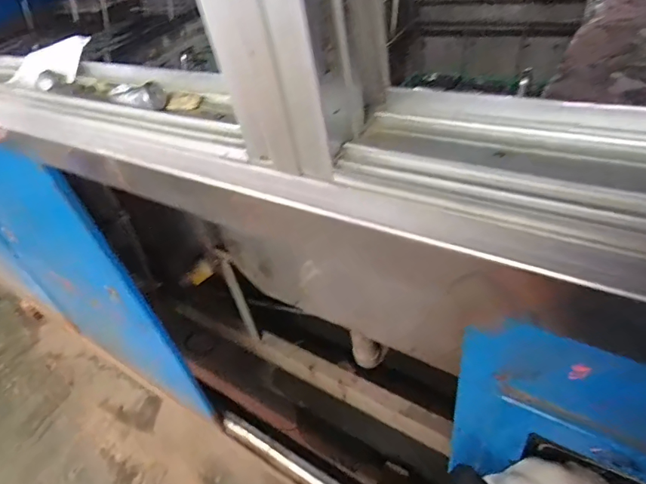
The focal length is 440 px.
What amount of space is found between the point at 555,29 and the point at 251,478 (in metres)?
1.552

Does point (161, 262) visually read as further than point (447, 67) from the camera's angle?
No

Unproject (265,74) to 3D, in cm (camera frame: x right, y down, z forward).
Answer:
(-3.7, -10.6, 27.5)

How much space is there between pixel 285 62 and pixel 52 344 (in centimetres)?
206.5

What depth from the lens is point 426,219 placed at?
11.12 inches

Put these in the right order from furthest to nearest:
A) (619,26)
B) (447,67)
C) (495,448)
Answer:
1. (447,67)
2. (619,26)
3. (495,448)

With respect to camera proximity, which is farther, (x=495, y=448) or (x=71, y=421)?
(x=71, y=421)

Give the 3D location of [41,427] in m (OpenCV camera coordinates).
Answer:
(-1.056, 0.696, 1.560)

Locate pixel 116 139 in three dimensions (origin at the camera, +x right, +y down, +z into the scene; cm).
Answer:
(-21.7, -10.8, 44.3)

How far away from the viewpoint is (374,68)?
13.07 inches

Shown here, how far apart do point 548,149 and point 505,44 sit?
1.391m

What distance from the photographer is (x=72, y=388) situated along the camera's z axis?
1.676m

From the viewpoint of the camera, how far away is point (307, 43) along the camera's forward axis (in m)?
0.249

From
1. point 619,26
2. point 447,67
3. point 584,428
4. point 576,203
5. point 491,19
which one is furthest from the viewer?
point 447,67

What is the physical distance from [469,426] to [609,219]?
10.09 inches

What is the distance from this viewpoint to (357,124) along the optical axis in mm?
322

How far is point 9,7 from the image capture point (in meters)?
1.603

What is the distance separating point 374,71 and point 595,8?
41.86 inches

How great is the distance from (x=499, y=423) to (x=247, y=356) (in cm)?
130.7

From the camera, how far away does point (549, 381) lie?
0.317 meters

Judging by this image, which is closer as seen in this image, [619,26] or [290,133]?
[290,133]

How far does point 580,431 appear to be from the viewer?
0.325 meters

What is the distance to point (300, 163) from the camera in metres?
0.318
